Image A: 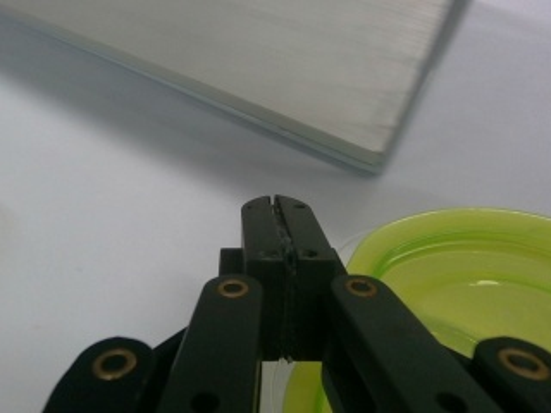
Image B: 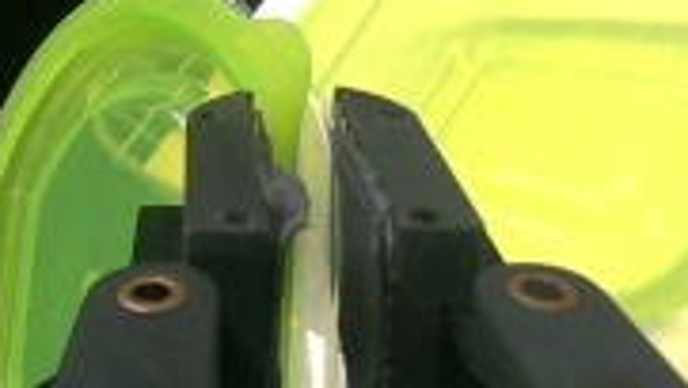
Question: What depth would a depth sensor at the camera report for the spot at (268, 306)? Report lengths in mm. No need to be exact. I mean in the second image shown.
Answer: approx. 84 mm

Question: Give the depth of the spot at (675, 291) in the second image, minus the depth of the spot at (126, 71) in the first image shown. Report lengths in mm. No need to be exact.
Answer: -90 mm

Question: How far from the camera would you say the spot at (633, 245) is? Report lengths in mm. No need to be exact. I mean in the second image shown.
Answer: approx. 149 mm

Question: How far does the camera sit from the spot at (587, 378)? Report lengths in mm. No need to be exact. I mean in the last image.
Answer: approx. 67 mm

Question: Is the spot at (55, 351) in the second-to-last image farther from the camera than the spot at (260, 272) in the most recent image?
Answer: yes

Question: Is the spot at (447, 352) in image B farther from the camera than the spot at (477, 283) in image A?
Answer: no

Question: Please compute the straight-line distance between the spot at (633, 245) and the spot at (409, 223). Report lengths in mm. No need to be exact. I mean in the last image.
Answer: approx. 78 mm

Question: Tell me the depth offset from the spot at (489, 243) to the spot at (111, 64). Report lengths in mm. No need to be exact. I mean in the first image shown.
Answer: approx. 78 mm

